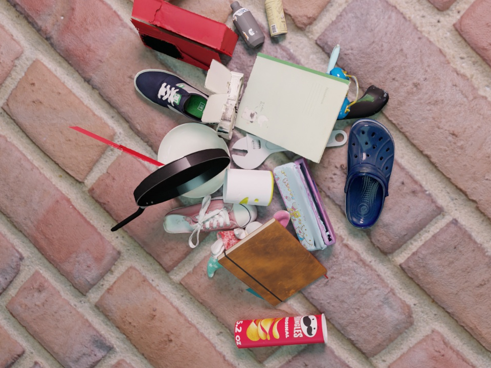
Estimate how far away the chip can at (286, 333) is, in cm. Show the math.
Opposite edges: (234, 334), (326, 328)
Real span parallel to the image plane ≈ 22.8 cm
Span in pixels = √((326 − 234)² + (334 − 328)²) = 92 px
Focal length ≈ 470 px
Depth = focal length × real span / span in pixels = 470 × 22.8 / 92 = 116.5 cm
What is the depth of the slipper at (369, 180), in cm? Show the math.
Opposite edges: (373, 120), (365, 228)
Real span parallel to the image plane ≈ 24.4 cm
Span in pixels = √((373 − 365)² + (228 − 120)²) = 108 px
Depth = focal length × real span / span in pixels = 470 × 24.4 / 108 = 106.2 cm
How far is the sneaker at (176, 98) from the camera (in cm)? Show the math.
Opposite edges: (134, 75), (205, 106)
Real span parallel to the image plane ≈ 18.1 cm
Span in pixels = √((205 − 134)² + (106 − 75)²) = 77 px
Depth = focal length × real span / span in pixels = 470 × 18.1 / 77 = 110.5 cm
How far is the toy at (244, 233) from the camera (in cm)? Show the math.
Opposite edges: (210, 250), (289, 213)
Real span parallel to the image plane ≈ 20.3 cm
Span in pixels = √((289 − 210)² + (250 − 213)²) = 87 px
Depth = focal length × real span / span in pixels = 470 × 20.3 / 87 = 109.7 cm
